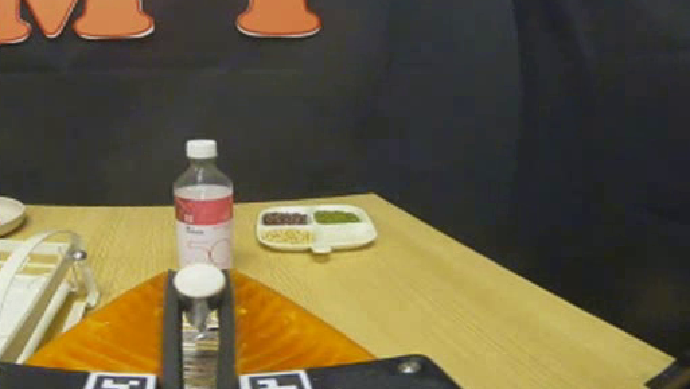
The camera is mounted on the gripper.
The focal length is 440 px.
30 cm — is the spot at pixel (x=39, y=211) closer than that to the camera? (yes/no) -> No.
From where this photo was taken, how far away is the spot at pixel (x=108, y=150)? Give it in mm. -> Around 669 mm.
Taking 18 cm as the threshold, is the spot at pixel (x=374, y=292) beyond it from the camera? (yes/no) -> Yes.
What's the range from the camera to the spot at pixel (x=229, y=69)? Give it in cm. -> Around 68.0 cm.
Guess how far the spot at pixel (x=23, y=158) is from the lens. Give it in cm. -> Around 62.5 cm.
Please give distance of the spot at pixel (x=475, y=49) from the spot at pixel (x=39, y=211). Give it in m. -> Around 0.882 m.
